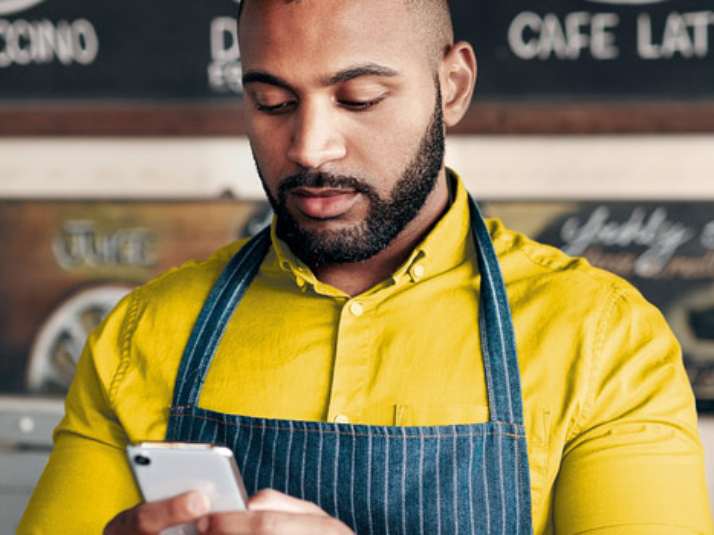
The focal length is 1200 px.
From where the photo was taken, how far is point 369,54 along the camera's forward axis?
3.69 ft

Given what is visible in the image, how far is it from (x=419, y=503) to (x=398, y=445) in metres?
0.06

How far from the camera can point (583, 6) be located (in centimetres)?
284

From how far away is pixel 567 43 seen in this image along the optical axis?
2844mm

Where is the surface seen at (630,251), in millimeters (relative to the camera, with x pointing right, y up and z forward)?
(655, 38, 2884)

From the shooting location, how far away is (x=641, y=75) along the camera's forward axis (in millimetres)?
2821

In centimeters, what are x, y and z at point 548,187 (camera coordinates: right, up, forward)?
(47, 20, 293)

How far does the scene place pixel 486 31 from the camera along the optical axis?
287 cm

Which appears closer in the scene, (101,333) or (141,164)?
(101,333)

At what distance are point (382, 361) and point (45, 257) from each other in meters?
2.05

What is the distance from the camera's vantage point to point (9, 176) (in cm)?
310

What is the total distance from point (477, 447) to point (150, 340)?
374mm

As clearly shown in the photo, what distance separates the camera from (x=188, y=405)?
4.02 feet

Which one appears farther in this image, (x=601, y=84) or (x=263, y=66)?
(x=601, y=84)

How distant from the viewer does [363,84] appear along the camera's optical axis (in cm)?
113

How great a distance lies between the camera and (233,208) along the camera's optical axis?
302cm

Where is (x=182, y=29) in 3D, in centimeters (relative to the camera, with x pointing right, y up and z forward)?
(-43, 59, 300)

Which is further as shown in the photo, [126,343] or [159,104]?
[159,104]

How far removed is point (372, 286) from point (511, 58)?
5.65ft

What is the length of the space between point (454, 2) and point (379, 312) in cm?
179

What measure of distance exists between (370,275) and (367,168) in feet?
0.50
